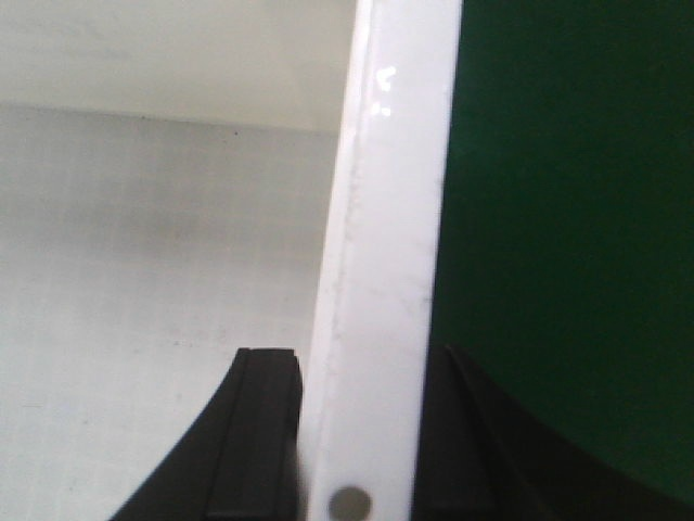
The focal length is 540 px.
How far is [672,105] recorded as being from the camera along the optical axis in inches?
14.15

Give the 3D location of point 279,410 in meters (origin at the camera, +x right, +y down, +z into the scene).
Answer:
(-0.012, 0.029, 0.093)

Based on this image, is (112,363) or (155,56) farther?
(112,363)

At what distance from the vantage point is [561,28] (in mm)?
374

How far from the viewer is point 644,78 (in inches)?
14.33

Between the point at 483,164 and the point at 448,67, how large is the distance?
27.2 centimetres

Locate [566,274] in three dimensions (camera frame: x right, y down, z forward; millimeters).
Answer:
(138, 20, 345)

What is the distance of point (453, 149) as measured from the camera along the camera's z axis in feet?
1.188

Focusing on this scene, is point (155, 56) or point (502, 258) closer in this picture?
point (155, 56)

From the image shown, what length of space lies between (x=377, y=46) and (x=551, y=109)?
30.1cm

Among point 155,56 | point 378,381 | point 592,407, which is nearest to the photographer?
point 378,381

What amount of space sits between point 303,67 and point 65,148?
17.7 cm

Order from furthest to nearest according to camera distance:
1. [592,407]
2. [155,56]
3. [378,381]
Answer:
[592,407], [155,56], [378,381]

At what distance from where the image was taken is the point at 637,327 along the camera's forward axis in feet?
1.113

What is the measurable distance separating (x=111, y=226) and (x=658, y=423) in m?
0.351

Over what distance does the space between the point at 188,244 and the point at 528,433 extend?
0.849 ft

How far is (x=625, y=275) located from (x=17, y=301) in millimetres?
371

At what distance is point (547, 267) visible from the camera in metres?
0.346

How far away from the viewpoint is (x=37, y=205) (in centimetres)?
32.5

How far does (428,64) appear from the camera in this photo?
0.322ft

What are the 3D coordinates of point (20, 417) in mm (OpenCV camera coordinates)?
(-189, 100, 308)

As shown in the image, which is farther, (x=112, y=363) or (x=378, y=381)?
(x=112, y=363)

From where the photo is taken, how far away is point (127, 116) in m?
0.325
